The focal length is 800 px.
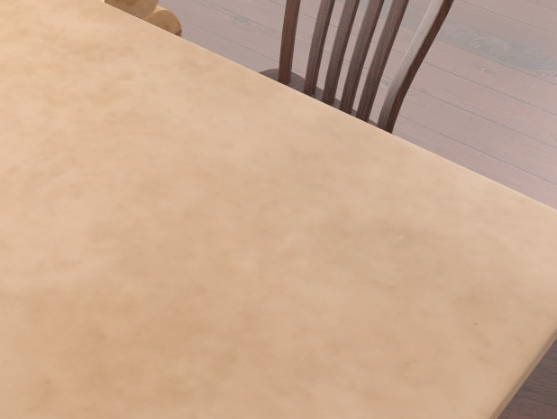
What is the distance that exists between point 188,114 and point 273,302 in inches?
11.6

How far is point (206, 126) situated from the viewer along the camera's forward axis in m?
0.89

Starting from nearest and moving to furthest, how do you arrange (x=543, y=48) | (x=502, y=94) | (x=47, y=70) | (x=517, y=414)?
(x=47, y=70) → (x=517, y=414) → (x=502, y=94) → (x=543, y=48)

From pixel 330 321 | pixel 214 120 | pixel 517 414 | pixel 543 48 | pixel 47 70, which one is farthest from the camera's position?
pixel 543 48

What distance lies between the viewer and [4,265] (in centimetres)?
72

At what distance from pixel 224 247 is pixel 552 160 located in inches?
95.7

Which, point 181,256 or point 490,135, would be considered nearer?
point 181,256

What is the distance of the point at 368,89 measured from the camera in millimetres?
1548

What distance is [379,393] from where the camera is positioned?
2.08 ft

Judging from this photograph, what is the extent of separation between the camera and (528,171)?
114 inches

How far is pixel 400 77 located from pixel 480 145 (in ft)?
5.29

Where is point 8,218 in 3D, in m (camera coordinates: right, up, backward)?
(-0.26, -0.01, -0.76)

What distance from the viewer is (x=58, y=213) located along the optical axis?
771mm

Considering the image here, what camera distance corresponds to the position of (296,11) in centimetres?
161

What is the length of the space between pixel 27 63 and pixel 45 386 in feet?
1.61

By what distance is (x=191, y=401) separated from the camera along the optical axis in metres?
0.62

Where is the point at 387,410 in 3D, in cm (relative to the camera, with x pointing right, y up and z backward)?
(8, -16, -62)

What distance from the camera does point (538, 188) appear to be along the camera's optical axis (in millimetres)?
2826

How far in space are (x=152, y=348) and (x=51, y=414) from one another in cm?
10

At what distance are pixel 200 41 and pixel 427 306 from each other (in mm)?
2908

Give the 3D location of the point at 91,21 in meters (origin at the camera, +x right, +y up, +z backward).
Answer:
(-0.25, 0.25, -1.05)

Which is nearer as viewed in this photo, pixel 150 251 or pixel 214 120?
pixel 150 251

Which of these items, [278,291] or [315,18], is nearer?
[278,291]
